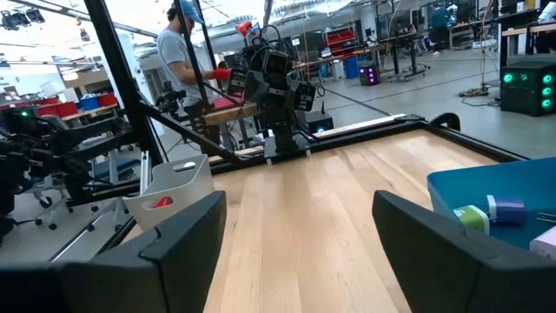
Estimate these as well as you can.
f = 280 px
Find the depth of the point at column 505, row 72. I'd estimate 3.06 m.
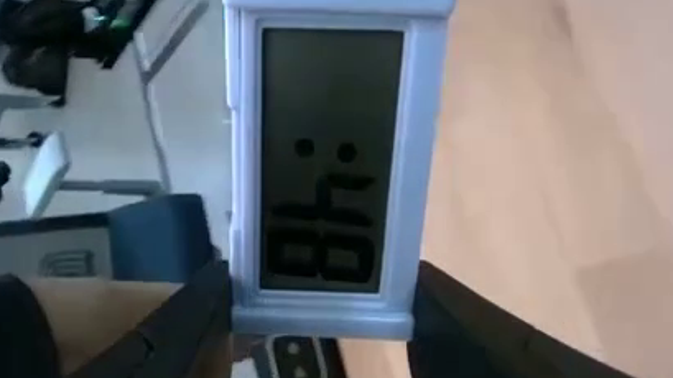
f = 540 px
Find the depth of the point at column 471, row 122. I'd estimate 0.33 m.
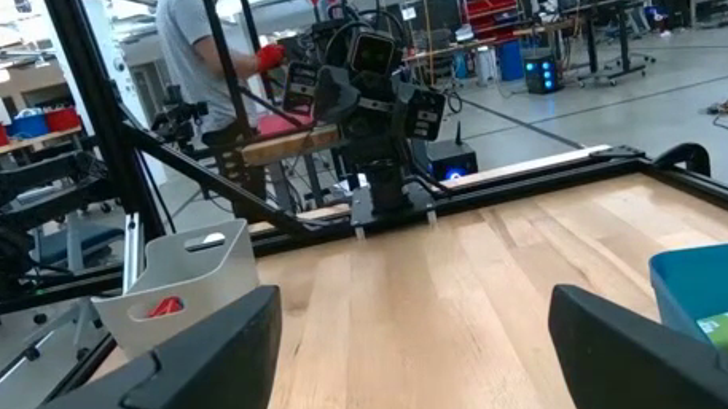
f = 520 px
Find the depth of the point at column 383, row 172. I'd estimate 0.75 m.
